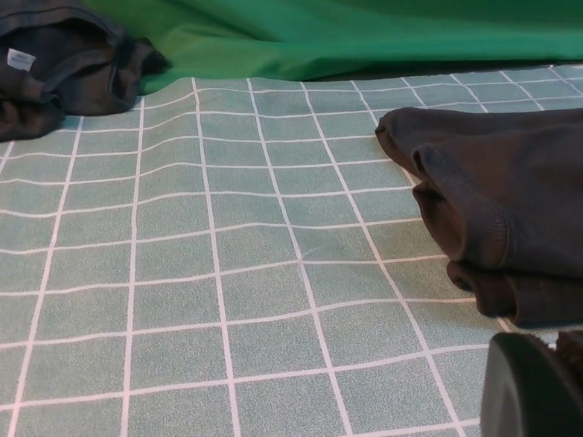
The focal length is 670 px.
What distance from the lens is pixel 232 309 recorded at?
35.2 centimetres

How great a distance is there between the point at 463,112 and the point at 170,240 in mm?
285

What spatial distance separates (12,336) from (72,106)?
0.860 feet

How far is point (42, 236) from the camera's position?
1.330 feet

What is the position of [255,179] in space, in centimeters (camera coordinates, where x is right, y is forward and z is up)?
(-2.5, 46.2, 2.7)

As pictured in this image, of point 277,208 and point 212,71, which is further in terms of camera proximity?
point 212,71

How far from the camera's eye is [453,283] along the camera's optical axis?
14.54 inches

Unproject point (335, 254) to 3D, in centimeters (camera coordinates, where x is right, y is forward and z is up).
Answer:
(2.6, 39.2, -2.1)

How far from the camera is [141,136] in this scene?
1.709ft

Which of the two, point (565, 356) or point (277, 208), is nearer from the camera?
point (565, 356)

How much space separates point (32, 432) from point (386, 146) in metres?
0.316

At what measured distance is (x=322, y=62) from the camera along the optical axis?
609 millimetres

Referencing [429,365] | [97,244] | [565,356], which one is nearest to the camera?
[565,356]

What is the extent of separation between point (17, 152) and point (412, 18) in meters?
0.379

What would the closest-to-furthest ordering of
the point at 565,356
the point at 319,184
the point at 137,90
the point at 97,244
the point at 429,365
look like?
the point at 565,356 < the point at 429,365 < the point at 97,244 < the point at 319,184 < the point at 137,90

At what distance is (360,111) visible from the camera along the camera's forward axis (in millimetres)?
557

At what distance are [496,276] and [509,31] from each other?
1.269 feet

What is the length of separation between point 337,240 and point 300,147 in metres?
0.122

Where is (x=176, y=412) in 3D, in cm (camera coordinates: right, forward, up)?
(-5.1, 29.7, -8.5)

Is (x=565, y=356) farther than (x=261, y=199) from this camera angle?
No

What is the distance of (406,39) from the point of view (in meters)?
0.638

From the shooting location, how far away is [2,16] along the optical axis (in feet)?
1.645

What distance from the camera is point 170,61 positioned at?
2.041ft
